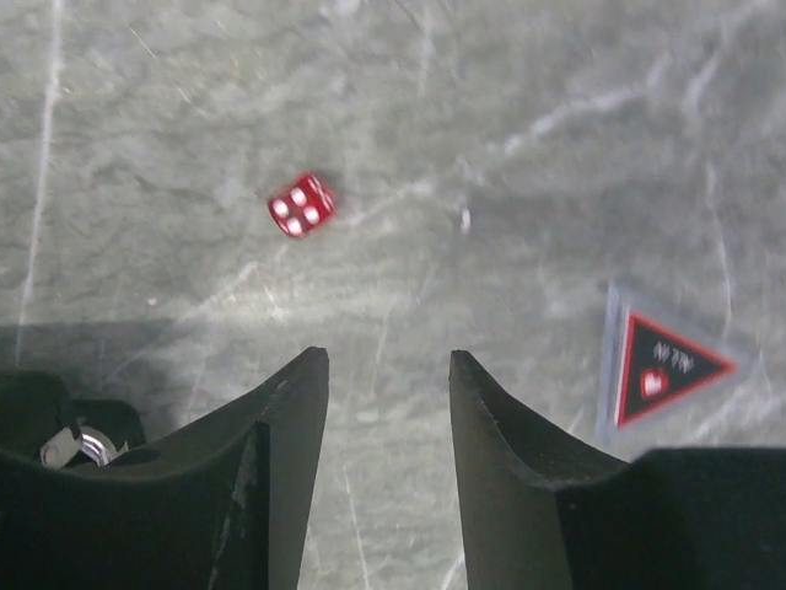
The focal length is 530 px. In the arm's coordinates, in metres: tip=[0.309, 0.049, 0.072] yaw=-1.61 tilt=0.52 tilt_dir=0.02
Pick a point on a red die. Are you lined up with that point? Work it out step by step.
Red die: pixel (300, 205)
Where the gripper would land: (398, 283)
Offset right in the picture: about -0.032 m
Offset up in the picture: about 0.034 m
Picture right, in the arm's axes = (cos(yaw), sin(yaw)) = (cos(-1.61), sin(-1.61)) = (-0.039, -0.999)
Picture up, in the arm's axes = (-sin(yaw), cos(yaw)) = (0.999, -0.039)
Move = offset right * picture right + offset up * picture up = -0.032 * (-0.039, -0.999) + 0.034 * (0.999, -0.039) = (0.035, 0.031) m
New position = tip + move = (0.309, 0.049) + (0.035, 0.031) = (0.344, 0.080) m
Distance to move = sqrt(0.035^2 + 0.031^2) = 0.047 m
Lined up (within 0.02 m)? 0.047 >= 0.02, so no
